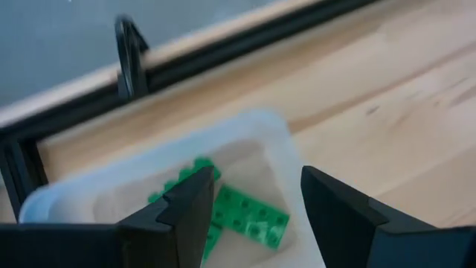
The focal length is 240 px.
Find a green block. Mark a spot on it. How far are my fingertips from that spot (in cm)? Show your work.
Where the fingertips would meet: pixel (261, 178), depth ≈ 11.0 cm
Green block: pixel (250, 217), depth ≈ 20.0 cm
Forward = object depth - fingertip depth = 20.0 - 11.0 = 9.0 cm
Right of the fingertips ≈ -0.1 cm
Down from the fingertips ≈ 4.8 cm
Total distance = √(forward² + right² + down²) = √(9.0² + (-0.1)² + 4.8²) = 10.2 cm
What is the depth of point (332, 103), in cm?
24.9
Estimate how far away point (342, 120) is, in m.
0.246
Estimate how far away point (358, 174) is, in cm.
23.6
